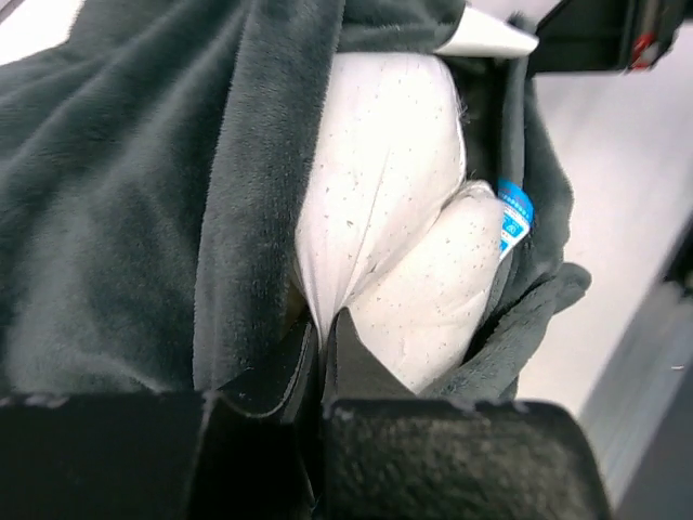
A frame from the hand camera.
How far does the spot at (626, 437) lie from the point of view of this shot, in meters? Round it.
Depth: 0.46 meters.

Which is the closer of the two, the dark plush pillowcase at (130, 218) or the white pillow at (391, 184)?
The white pillow is nearer the lens.

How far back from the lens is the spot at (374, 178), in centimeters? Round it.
It's 16 centimeters away.

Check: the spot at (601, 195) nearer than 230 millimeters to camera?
No

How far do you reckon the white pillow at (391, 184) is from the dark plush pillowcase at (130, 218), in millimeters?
About 123 millimeters, straight-line.

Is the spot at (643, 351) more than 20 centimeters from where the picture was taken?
Yes

